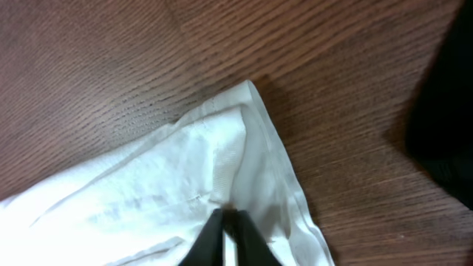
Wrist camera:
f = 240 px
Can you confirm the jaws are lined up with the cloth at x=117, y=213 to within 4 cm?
nope
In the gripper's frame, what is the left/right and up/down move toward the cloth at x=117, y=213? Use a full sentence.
Aligning the claw with the cloth at x=117, y=213 in the tool frame takes 7.3 cm left and 3.6 cm down.
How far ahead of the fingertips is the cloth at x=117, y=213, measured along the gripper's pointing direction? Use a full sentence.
Measured along the approach axis, the fingertips are short of the cloth at x=117, y=213 by 4.2 cm.
